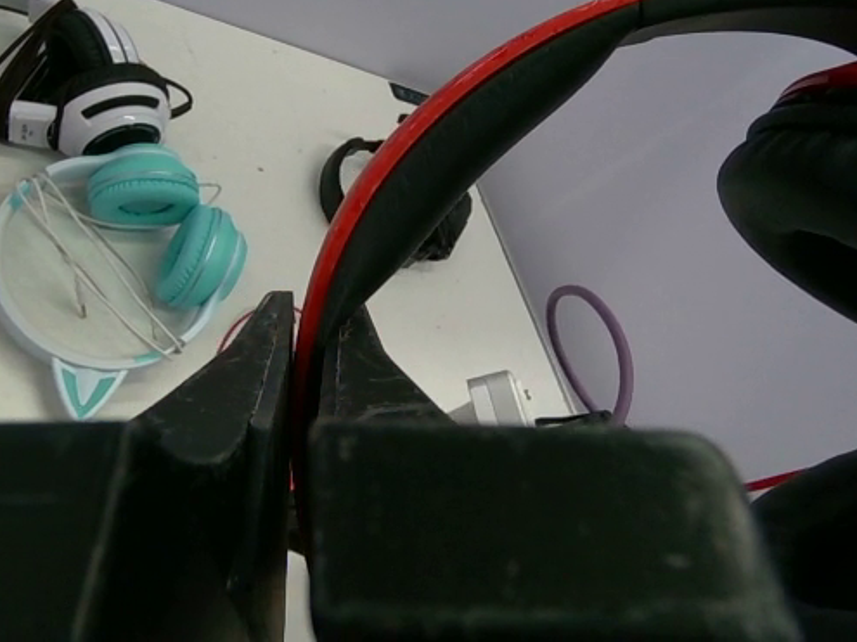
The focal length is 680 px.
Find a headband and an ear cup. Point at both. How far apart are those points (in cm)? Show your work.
Headband: at (494, 106), depth ≈ 11.7 cm
Ear cup: at (823, 210), depth ≈ 12.5 cm
Difference across the image ≈ 6.6 cm
Depth difference = 12.5 − 11.7 = 0.8 cm
Distance = √(difference across the image² + depth difference²) = √(6.6² + 0.8²) = 6.6 cm
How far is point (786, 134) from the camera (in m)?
0.132
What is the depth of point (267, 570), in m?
0.083
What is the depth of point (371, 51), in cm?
95.0
